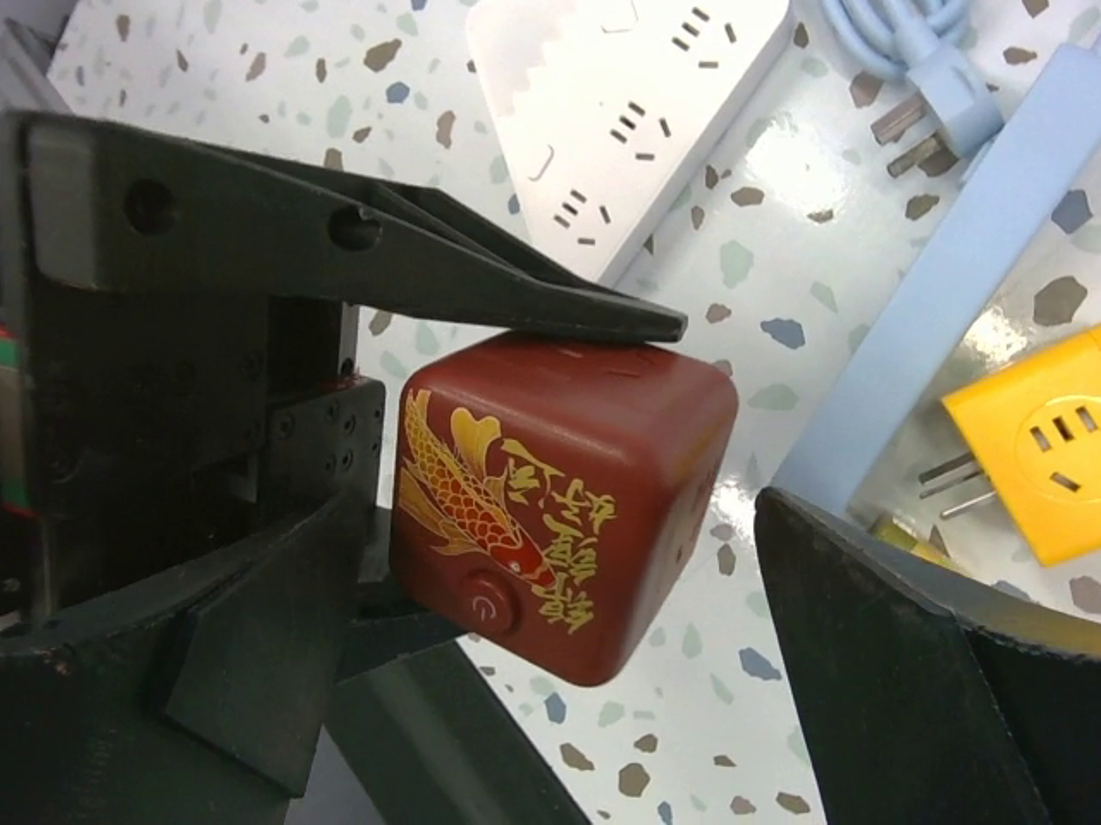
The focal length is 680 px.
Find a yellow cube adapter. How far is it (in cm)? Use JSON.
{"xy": [1029, 420], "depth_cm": 20.0}
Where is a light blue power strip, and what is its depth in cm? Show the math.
Pixel: (1026, 172)
Endpoints: (923, 253), (988, 298)
Apparent size = √((988 − 923)² + (298 − 253)²) = 79 px
Physical size ≈ 2.5 cm
Depth = focal length × physical size ÷ apparent size = 680 × 2.5 ÷ 79 = 21.5 cm
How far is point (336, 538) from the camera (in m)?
0.13
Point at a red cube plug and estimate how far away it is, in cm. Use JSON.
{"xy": [559, 463], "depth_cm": 11.8}
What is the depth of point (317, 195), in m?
0.11
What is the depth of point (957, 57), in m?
0.22
